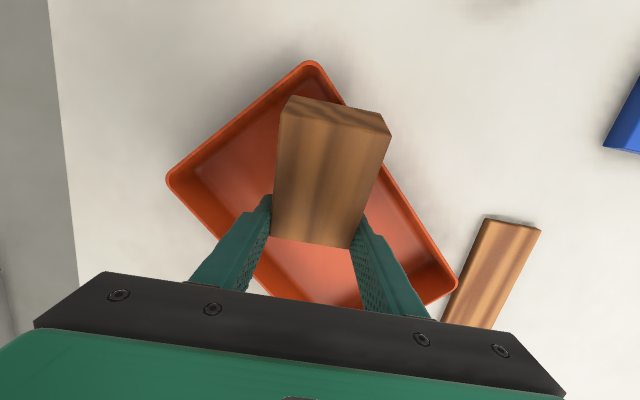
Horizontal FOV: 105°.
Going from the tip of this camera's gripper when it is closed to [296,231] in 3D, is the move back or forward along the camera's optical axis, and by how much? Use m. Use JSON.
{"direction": "back", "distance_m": 0.035}

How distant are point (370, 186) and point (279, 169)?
0.180ft

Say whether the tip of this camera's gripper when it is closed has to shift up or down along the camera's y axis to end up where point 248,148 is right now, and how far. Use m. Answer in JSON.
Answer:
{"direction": "up", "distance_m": 0.058}

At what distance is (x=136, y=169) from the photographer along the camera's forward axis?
0.733ft

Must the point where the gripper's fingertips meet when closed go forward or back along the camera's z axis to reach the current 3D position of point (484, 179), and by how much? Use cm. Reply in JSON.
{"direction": "forward", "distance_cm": 2.4}

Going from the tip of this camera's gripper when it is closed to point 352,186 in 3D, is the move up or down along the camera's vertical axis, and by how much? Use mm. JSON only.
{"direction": "up", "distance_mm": 21}

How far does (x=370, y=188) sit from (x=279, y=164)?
2.20 inches

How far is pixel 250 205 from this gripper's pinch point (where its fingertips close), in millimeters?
65

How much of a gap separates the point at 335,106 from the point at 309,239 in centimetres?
9.1

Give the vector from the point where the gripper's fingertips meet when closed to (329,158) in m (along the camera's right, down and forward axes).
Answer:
(0.012, -0.036, -0.069)

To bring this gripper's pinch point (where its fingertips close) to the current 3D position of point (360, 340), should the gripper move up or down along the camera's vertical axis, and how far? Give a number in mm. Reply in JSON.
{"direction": "down", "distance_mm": 24}

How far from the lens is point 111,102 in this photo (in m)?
0.206

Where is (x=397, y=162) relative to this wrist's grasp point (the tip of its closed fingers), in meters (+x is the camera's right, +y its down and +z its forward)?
(0.077, -0.047, 0.018)

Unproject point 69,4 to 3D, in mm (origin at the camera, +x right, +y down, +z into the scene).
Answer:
(-187, -146, 185)

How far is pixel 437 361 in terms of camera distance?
6.4 cm

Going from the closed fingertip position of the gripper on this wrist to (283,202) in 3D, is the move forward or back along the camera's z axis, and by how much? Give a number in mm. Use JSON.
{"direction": "back", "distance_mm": 49}

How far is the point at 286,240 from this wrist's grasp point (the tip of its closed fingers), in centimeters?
5.3

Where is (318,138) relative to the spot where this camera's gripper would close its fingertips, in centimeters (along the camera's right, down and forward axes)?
(0.5, -4.6, -7.5)

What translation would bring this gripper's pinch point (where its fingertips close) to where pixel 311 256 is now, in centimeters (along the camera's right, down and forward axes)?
(-0.2, 4.4, 4.3)

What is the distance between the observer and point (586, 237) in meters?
0.253
